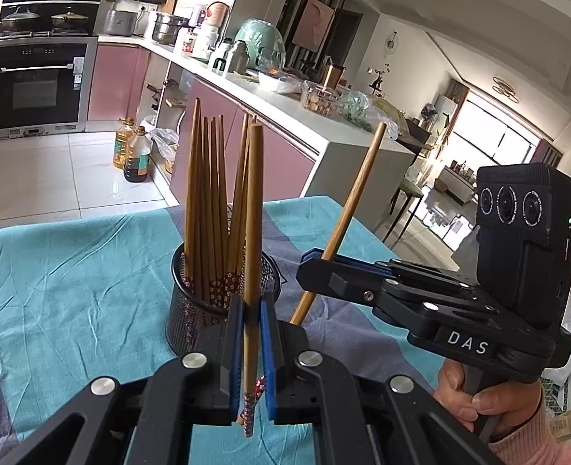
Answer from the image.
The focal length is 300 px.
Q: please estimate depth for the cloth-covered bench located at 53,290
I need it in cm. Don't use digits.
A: twenty-two centimetres
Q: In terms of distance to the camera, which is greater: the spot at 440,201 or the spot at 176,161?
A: the spot at 440,201
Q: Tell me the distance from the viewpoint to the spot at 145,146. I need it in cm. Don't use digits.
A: one hundred fifty-two centimetres
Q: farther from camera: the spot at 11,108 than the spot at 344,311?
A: yes
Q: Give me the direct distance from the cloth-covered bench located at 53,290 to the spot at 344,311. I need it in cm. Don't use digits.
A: thirty-three centimetres
